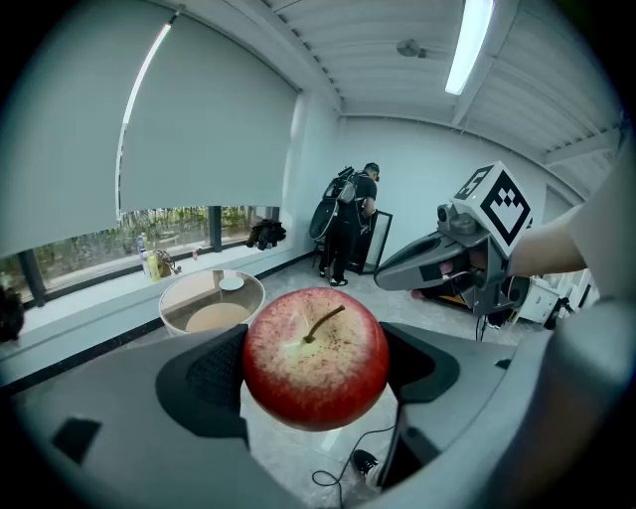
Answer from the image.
point <193, 299> vs the red apple located at <316, 357> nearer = The red apple located at <316, 357>.
point <226, 157> / the red apple located at <316, 357> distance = 1.86m.
distance from camera to point <291, 176> = 2.13m.
